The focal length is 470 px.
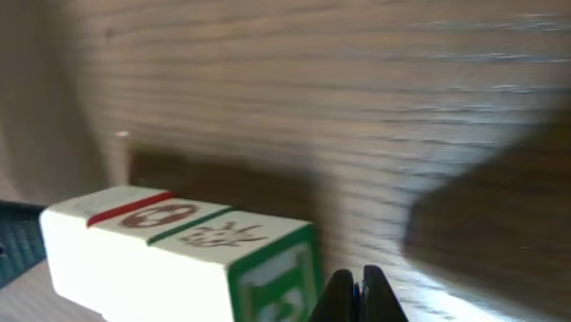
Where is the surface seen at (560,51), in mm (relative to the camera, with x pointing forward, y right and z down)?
(74, 47, -19)

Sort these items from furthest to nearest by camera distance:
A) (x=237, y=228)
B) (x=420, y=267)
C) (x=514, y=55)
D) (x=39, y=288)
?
(x=39, y=288) > (x=237, y=228) > (x=420, y=267) > (x=514, y=55)

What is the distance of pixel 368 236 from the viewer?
0.365 ft

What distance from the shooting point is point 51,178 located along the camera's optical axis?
23.1cm

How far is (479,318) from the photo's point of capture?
0.313 feet

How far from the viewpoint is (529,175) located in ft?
0.268

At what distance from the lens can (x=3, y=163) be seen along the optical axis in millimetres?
270

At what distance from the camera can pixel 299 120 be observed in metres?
0.118

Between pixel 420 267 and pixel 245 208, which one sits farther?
pixel 245 208

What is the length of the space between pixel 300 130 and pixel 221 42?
0.036 meters

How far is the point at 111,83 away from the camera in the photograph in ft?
0.579

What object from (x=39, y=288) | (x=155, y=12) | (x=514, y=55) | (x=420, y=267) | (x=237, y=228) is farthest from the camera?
(x=39, y=288)

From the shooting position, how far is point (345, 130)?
0.358 ft

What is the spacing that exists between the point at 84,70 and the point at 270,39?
0.330 feet

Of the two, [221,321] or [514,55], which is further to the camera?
[221,321]

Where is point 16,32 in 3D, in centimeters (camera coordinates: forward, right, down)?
(22.4, -12.0, -5.8)

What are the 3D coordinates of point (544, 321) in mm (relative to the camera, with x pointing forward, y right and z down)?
(86, 50, 31)

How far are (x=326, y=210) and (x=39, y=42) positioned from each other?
0.159 metres

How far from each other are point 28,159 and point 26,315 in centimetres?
10.8

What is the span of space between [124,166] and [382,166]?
113 mm

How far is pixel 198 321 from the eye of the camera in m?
0.110

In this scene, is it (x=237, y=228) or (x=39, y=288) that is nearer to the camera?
(x=237, y=228)
